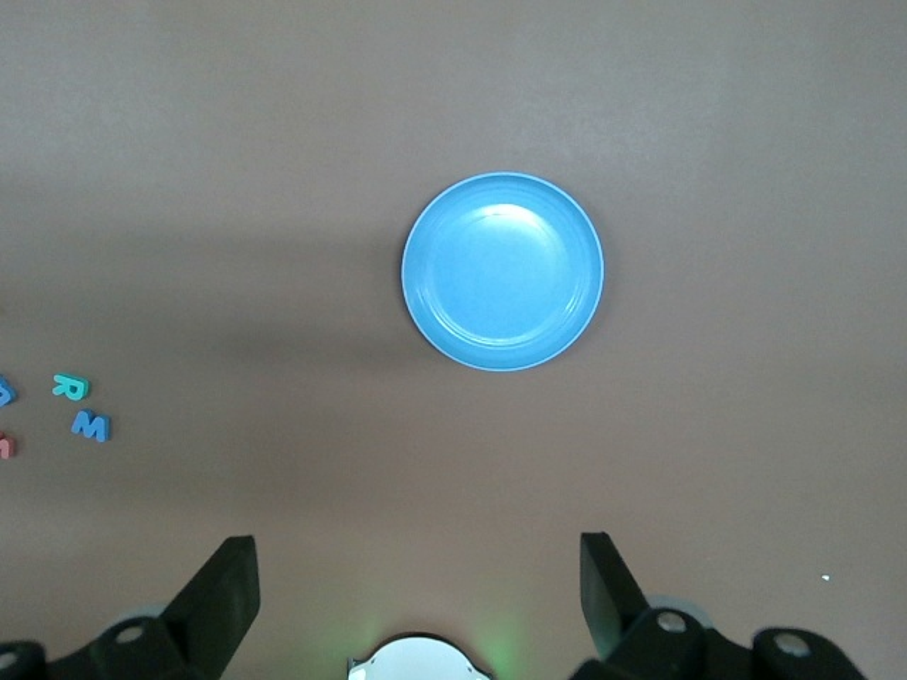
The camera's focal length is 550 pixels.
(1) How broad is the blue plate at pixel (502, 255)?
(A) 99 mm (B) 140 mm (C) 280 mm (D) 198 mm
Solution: (D)
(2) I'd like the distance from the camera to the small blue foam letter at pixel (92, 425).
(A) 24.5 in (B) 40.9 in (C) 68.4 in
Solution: (A)
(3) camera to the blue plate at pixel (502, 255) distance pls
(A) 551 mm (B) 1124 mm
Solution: (A)
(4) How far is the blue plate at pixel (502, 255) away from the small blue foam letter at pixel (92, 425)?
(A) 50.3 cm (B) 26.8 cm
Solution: (A)
